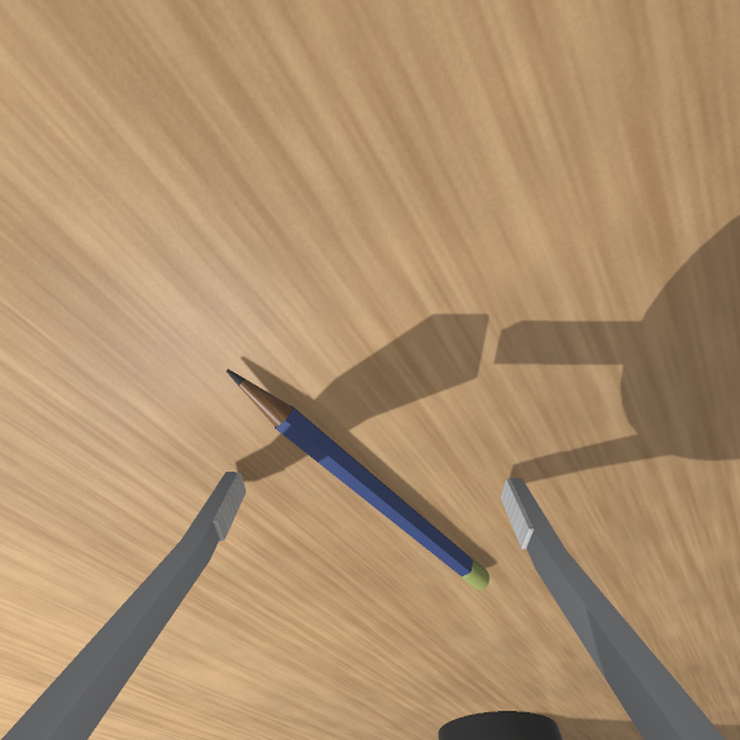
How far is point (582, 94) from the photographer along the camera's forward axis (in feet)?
0.204

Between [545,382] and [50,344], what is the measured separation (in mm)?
143

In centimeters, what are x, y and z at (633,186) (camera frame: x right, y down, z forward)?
(5.8, -4.1, 7.0)

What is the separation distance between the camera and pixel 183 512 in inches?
4.83

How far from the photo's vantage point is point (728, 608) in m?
0.153

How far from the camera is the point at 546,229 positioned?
74 millimetres

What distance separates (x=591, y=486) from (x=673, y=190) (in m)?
0.094

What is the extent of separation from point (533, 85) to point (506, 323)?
49 mm

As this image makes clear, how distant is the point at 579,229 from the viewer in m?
0.074

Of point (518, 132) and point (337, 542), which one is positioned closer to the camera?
point (518, 132)

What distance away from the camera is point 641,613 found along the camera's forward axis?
0.156m

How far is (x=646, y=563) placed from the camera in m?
0.136

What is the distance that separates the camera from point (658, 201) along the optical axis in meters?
0.071

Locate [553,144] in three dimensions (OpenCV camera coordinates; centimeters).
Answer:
(3.9, -4.7, 6.6)

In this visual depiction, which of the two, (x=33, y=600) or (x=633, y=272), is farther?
(x=33, y=600)

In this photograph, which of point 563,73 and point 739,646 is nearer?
point 563,73
